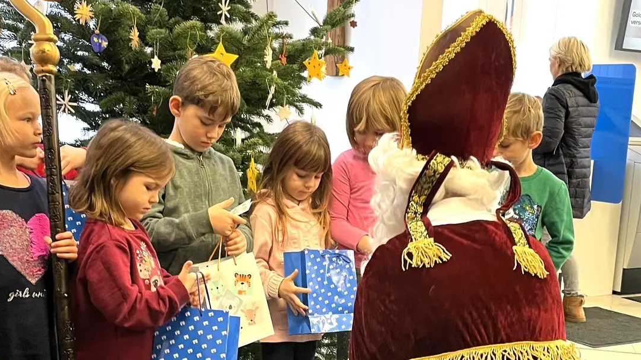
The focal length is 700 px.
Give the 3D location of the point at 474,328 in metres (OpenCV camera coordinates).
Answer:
(0.26, 0.25, 1.21)

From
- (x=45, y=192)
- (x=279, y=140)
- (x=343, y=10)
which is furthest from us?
(x=343, y=10)

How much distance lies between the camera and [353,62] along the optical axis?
17.1 feet

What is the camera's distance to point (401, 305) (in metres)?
1.26

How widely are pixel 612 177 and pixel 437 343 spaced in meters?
4.14

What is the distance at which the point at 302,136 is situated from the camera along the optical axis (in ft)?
6.90

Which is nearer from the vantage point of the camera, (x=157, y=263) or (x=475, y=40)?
(x=475, y=40)

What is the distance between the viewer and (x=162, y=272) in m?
1.77

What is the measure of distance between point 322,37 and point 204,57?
27.6 inches

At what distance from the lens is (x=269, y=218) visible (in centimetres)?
211

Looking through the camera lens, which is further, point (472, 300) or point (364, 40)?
point (364, 40)

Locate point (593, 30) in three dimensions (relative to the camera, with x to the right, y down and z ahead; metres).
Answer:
(1.90, -1.04, 5.11)

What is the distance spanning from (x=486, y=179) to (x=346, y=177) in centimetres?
106

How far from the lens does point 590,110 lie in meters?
4.26

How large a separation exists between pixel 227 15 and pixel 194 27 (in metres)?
0.20

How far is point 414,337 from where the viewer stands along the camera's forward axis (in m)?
1.24

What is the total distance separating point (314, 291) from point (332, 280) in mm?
70

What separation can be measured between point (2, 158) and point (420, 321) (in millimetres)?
999

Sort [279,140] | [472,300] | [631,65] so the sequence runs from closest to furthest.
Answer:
1. [472,300]
2. [279,140]
3. [631,65]

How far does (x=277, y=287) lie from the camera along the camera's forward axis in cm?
202

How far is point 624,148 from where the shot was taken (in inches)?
195

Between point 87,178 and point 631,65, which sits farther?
point 631,65

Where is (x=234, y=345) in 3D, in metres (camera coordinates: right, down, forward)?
(-0.21, 0.41, 1.71)
